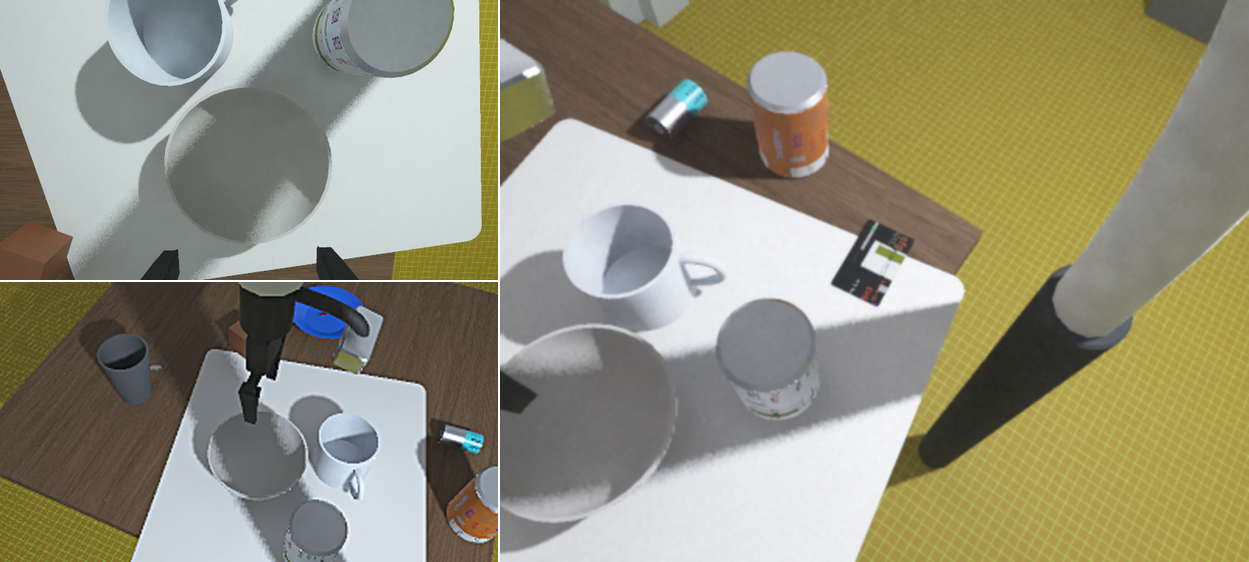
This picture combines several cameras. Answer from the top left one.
How far from the camera would you say the mug at <170, 37> is? 30.9cm
Range to the bowl at <247, 163>? 33.7cm
Is the cube at <34, 254> nearer the camera than the can at <381, 35>, or is it the reverse? The can
Estimate depth: pixel <54, 80>. 32.5cm
what depth is pixel <359, 215> at 35.4cm
